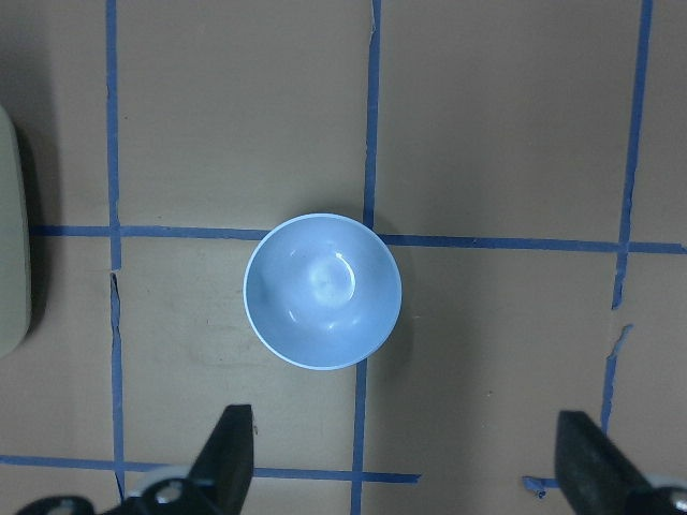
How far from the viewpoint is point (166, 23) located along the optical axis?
17.93 inches

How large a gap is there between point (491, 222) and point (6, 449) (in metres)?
0.541

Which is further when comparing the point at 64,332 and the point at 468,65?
the point at 64,332

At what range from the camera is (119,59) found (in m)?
0.460

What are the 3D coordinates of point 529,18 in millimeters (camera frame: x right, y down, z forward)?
(165, -217, 446)

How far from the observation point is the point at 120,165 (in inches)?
18.61

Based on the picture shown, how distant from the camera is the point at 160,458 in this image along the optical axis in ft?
1.666

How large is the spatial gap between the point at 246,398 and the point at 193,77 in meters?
0.313

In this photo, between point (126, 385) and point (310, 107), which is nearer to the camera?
point (310, 107)

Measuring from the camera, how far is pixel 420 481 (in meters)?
0.503

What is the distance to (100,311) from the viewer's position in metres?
0.490

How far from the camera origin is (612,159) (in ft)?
1.507

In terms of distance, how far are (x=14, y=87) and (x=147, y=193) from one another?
158 mm

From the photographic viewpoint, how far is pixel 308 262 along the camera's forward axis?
18.70 inches

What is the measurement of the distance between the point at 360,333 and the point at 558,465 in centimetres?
32.2

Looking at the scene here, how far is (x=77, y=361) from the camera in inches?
19.58

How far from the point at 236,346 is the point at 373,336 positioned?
14.0cm

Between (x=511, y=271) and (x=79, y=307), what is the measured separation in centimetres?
42.2

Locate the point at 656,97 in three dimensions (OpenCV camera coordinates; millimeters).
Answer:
(283, -148, 452)

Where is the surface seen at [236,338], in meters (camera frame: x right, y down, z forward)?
(-0.108, 0.078, 0.492)
